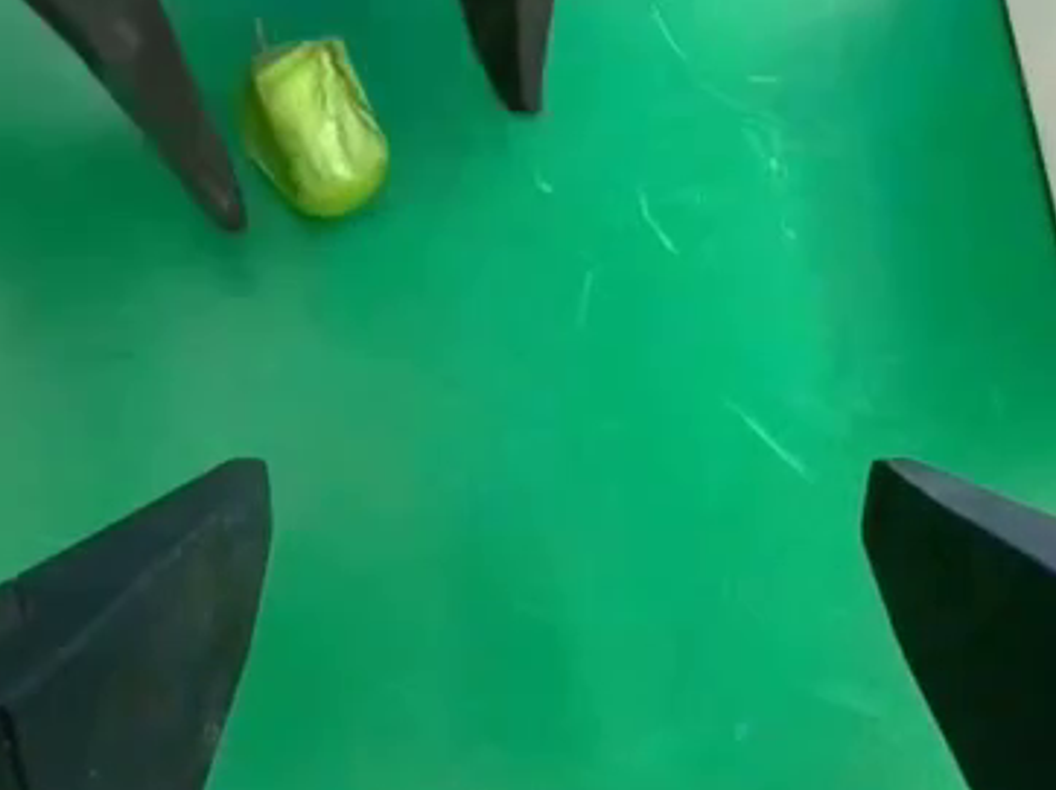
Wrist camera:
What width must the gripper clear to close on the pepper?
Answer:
0.030 metres
